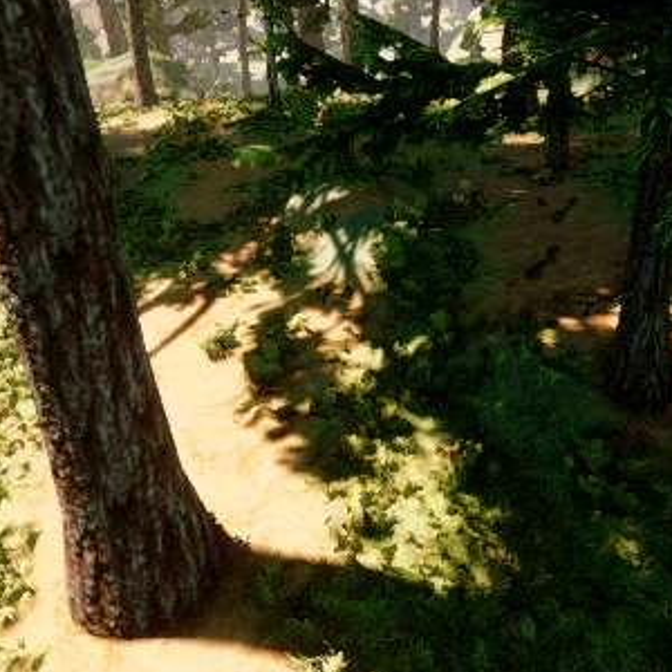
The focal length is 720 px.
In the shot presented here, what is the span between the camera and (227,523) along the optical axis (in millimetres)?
7263

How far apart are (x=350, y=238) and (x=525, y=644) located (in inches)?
271

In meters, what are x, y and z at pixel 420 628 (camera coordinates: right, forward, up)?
(0.60, 6.13, -2.18)

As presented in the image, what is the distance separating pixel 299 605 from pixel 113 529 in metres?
1.63

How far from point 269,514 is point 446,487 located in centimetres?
171

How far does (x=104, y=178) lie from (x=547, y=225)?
330 inches

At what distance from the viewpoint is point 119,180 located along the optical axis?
16998 mm

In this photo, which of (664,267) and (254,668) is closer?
(254,668)

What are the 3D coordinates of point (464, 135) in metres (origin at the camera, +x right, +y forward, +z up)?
(1.00, 5.54, 1.59)

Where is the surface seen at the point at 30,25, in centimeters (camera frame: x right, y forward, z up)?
(-190, 403, 192)

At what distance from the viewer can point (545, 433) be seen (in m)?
7.46

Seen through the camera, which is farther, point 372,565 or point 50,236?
point 372,565

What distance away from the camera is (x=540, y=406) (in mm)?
7612

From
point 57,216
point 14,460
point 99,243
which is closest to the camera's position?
point 57,216

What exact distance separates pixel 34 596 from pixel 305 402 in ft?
11.3

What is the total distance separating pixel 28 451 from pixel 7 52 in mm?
5899

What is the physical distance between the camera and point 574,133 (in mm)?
16740

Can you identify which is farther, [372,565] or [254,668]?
[372,565]

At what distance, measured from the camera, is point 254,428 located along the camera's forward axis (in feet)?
27.6

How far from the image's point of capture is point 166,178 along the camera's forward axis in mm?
16158

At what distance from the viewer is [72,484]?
18.7ft

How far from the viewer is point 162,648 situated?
623 cm

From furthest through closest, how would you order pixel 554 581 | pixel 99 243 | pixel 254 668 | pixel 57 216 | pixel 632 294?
pixel 632 294 → pixel 554 581 → pixel 254 668 → pixel 99 243 → pixel 57 216
